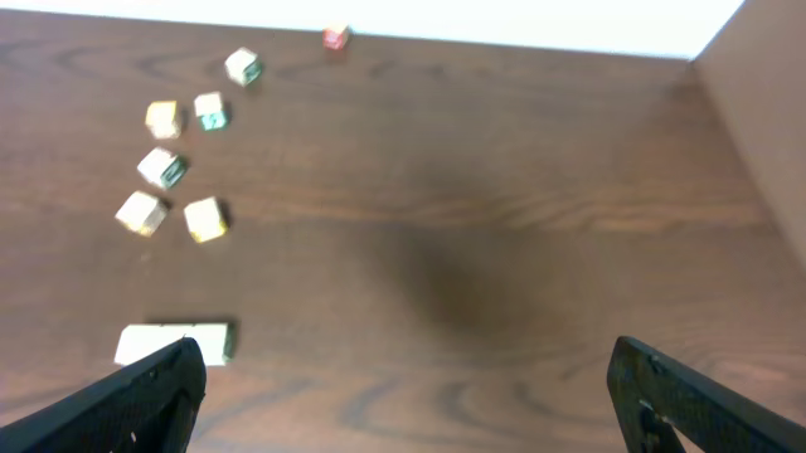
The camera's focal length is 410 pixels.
1. Find the true width of the yellow cube at x=203, y=212. Measure in metres.
around 0.035 m
2. The yellow cube at x=203, y=212 is how far from the camera? Measure in metres.
around 0.443 m
